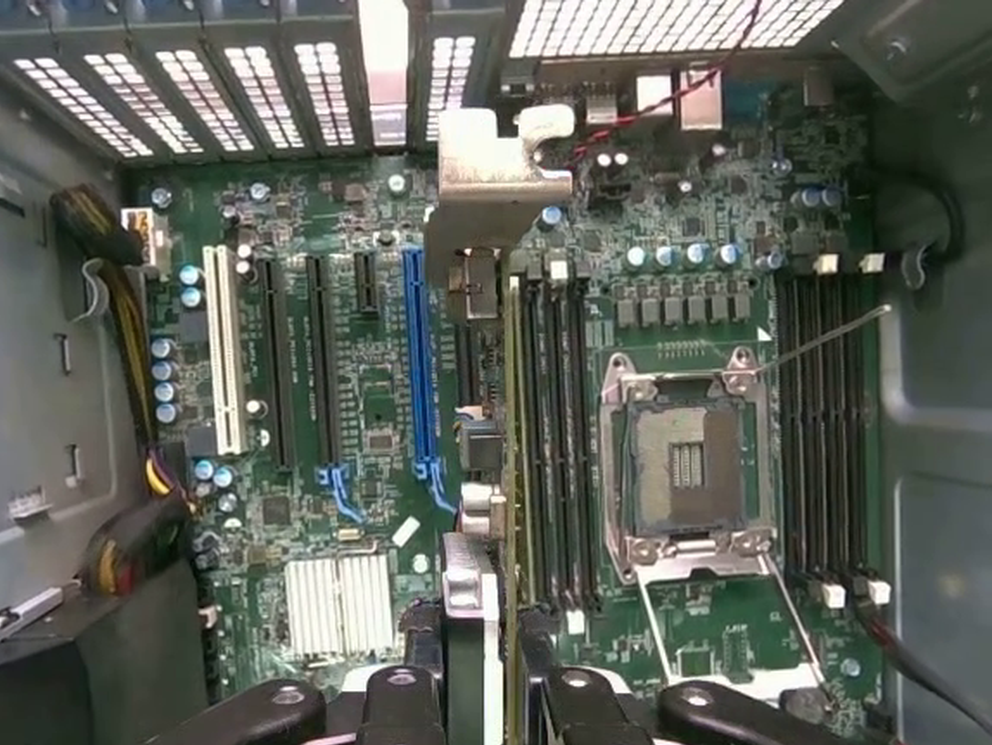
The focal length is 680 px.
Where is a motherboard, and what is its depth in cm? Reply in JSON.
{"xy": [318, 375], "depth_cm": 29.2}
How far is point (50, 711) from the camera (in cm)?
17.5
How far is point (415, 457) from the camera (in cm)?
29.1
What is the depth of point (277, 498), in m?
0.294
